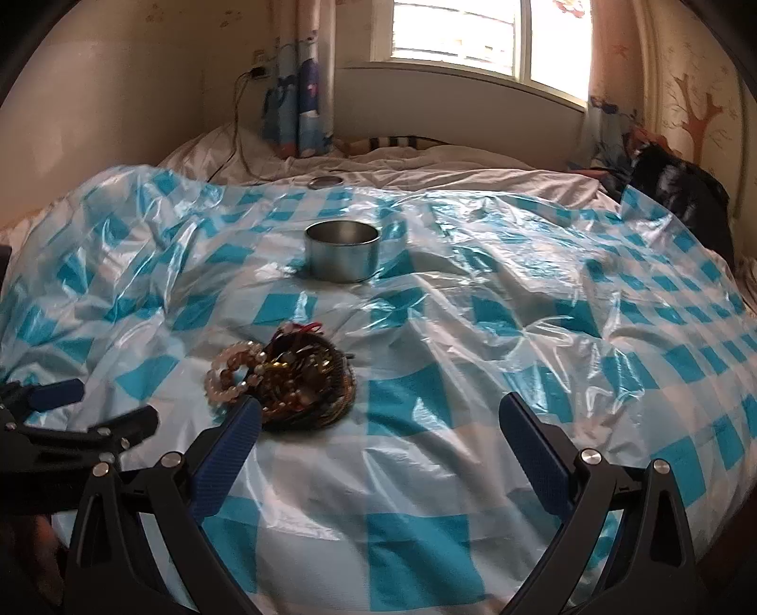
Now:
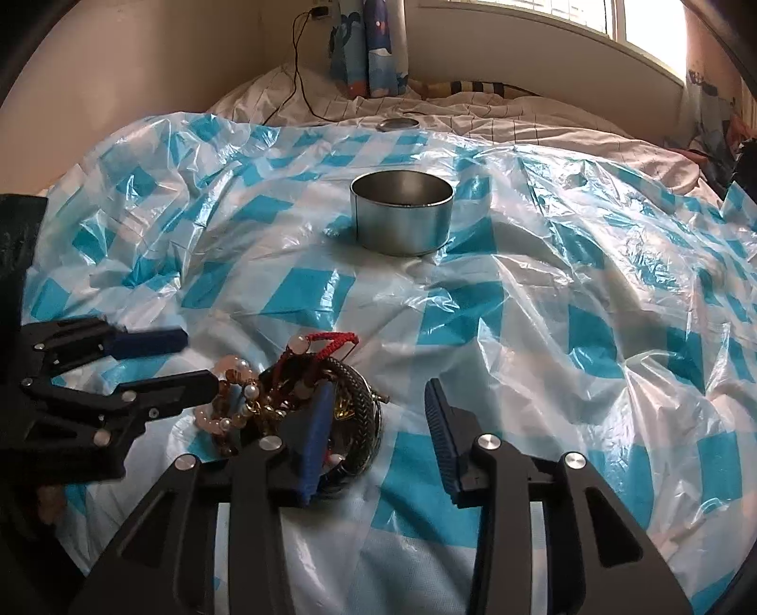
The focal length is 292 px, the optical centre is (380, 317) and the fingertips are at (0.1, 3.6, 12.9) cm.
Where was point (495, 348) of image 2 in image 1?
[422, 321]
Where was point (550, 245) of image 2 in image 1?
[455, 262]
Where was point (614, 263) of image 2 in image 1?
[507, 267]
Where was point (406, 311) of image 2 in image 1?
[358, 312]
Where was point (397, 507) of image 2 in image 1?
[382, 421]
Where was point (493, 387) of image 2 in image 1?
[425, 340]
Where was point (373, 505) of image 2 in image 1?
[365, 423]
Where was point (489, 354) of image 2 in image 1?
[419, 324]
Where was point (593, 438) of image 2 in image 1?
[503, 365]
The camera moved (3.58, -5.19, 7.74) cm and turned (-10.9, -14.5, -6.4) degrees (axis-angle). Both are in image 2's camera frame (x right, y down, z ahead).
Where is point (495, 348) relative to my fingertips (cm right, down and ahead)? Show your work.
In image 1: (422, 321)
Lens distortion: small
Without the rotation = (422, 321) rotated by (10.9, 14.5, 6.4) degrees = (506, 272)
Parallax in y = 272 - 348 = -76 px
Pixels from centre = 272 - 317 = -45 px
Depth = (focal length · move down - pixels from centre · move ahead) / parallax = (292 · (-5.19) - (-45) · 7.74) / (-76) = (-1515.48 - (-348.3)) / (-76) = -1167.18 / (-76) = 15.4 cm
Right of the camera ≈ 6.5 cm
Down from the camera ≈ 1.8 cm
Offset = (right, down, depth) - fingertips = (6.5, 1.8, 15.4) - (0.1, 3.6, 12.9) = (6.4, -1.8, 2.5) cm
Is that point where the fingertips would close? no
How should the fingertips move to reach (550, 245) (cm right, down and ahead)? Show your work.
In image 1: (455, 262)
Lens distortion: too large to triangulate
Depth by eye ≈ 21.9 cm
Right of the camera ≈ 15.0 cm
Down from the camera ≈ -6.3 cm
Offset = (right, down, depth) - fingertips = (15.0, -6.3, 21.9) - (0.1, 3.6, 12.9) = (14.9, -9.9, 9.0) cm
Is that point where the fingertips would close? no
